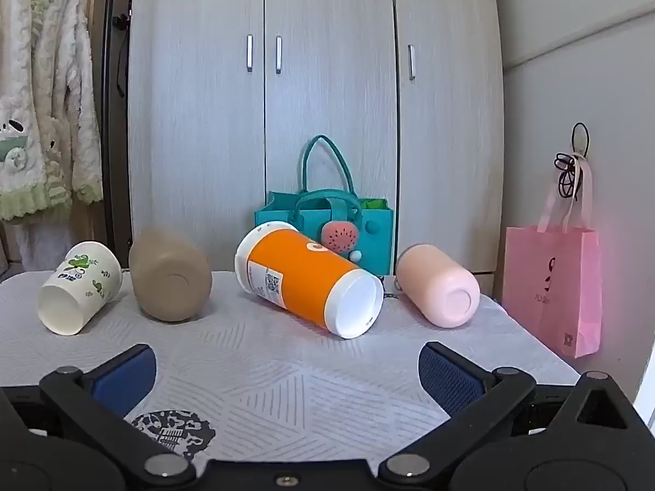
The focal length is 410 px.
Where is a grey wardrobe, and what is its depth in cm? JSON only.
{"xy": [313, 64], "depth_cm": 96.0}
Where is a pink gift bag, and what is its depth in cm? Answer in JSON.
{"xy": [552, 288], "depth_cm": 76.2}
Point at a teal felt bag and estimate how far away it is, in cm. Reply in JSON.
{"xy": [378, 245], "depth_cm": 87.0}
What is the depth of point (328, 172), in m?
1.017
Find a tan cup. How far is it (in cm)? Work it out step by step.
Position in the image: (170, 275)
Endpoints: (130, 275), (211, 275)
Span in the image = 211 − 130 = 81 px
True span ≈ 7.6 cm
Depth = focal length × true span / span in the image = 410 × 7.6 / 81 = 38.5 cm
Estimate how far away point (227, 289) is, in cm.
45.7
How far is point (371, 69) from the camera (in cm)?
97.6
